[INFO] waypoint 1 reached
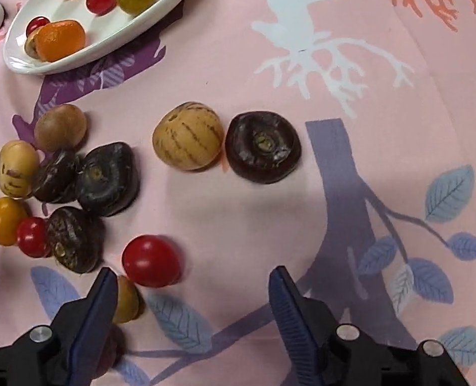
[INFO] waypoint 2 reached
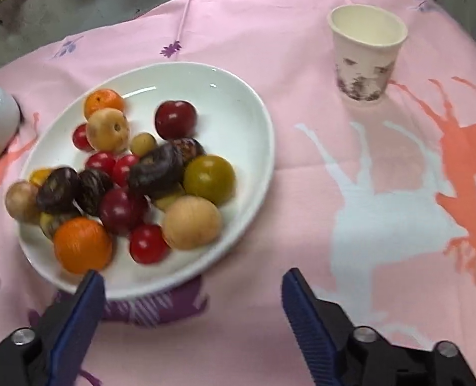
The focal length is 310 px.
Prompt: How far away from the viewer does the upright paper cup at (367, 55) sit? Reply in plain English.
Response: I'd estimate 22.4 cm.

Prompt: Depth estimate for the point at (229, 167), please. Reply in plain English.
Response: About 23.3 cm from the camera.

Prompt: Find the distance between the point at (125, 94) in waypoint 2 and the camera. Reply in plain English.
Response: Close to 32.3 cm.

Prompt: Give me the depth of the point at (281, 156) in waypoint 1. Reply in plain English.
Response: Roughly 16.7 cm from the viewpoint.

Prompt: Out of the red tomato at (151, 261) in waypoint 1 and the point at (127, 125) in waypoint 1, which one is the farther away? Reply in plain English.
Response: The point at (127, 125) in waypoint 1 is deeper.

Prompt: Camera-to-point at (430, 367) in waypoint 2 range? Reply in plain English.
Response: That's 6.6 cm.

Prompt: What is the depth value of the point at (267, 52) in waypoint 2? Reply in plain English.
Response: Approximately 33.5 cm.

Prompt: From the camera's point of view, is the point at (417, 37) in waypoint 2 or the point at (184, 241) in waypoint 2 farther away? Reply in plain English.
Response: The point at (417, 37) in waypoint 2 is further away.

